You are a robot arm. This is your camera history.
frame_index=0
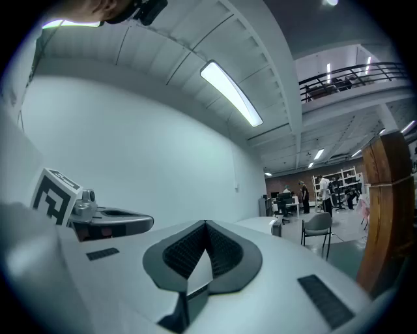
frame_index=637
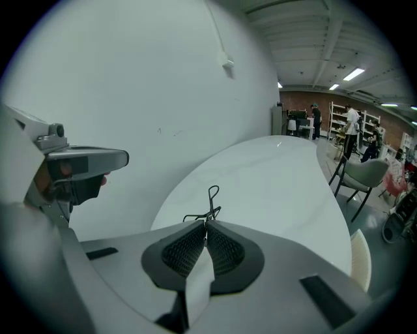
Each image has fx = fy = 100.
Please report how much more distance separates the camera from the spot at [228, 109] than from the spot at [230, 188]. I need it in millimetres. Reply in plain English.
Close to 251 mm.
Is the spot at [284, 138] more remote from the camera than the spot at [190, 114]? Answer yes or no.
Yes.
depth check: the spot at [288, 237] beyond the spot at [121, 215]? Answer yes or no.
No.
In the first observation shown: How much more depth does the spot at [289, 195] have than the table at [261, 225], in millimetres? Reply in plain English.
2453 mm behind.
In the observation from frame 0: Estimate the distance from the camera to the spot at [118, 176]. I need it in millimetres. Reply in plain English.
It's 553 mm away.
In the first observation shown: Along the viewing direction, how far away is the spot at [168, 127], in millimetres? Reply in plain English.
It's 912 mm away.
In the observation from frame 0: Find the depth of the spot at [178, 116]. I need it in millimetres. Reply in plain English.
Maybe 1030 mm.
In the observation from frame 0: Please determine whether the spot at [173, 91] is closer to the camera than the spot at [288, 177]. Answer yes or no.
Yes.
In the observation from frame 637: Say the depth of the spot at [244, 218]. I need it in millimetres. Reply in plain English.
It's 219 mm away.
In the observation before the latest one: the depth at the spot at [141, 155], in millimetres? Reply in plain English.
Its depth is about 696 mm.
